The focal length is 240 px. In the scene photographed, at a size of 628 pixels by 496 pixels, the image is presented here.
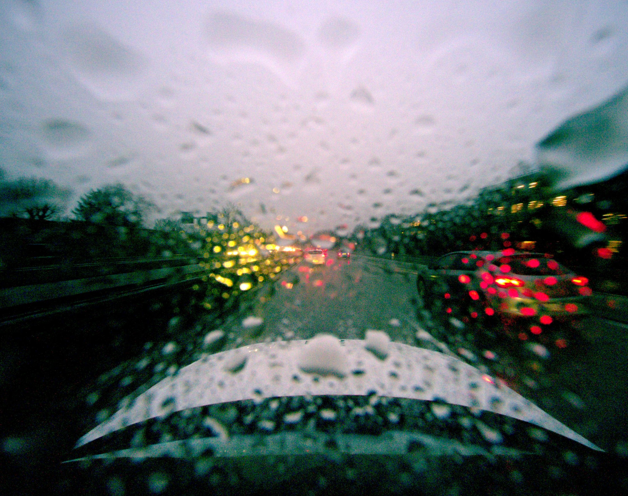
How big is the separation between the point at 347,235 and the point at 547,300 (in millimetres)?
60138

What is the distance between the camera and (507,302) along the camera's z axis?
152 inches

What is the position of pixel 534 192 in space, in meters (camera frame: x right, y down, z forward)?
(25.22, -6.29, 26.94)

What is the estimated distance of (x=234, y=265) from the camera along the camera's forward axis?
10469mm

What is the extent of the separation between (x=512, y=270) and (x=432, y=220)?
1826 inches

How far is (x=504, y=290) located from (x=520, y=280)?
0.96ft

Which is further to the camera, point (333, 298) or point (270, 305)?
point (333, 298)

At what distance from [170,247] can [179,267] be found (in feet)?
102

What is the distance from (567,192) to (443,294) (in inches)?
1198

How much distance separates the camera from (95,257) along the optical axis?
944 inches

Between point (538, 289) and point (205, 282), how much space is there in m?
7.16

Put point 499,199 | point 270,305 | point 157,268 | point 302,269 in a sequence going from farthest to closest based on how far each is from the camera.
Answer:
point 499,199, point 302,269, point 270,305, point 157,268

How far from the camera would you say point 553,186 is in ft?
111

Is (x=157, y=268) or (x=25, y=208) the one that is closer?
(x=157, y=268)

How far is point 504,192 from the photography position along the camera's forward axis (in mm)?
32931

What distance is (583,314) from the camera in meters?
3.36

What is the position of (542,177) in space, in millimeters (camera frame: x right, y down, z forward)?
(26611, -8175, 27498)

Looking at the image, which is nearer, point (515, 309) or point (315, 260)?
point (515, 309)

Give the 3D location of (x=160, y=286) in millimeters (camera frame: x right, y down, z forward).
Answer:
(-3228, 799, 5202)

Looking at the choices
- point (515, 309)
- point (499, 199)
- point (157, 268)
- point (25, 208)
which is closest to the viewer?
point (515, 309)

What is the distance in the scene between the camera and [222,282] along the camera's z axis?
9067 millimetres

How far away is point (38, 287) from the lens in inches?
121

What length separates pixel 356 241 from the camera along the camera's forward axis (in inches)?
2474
